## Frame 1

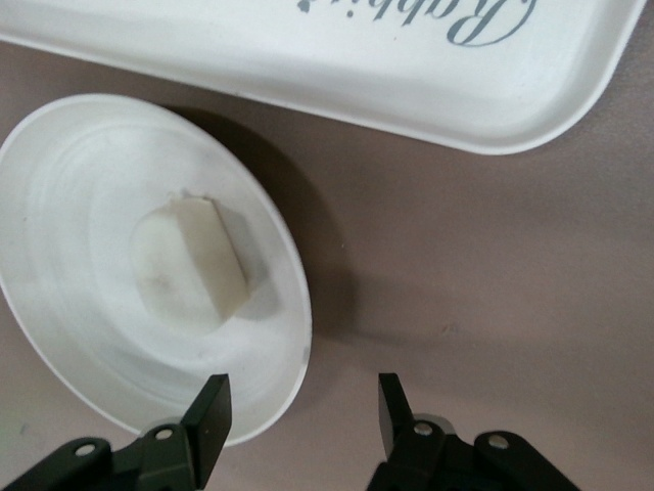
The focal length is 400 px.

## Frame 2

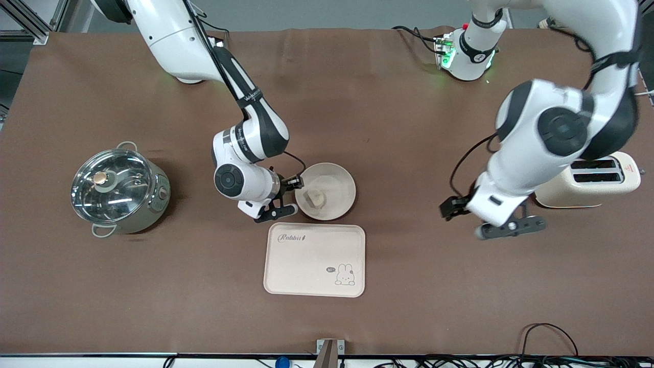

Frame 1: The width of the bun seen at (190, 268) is 48 mm.
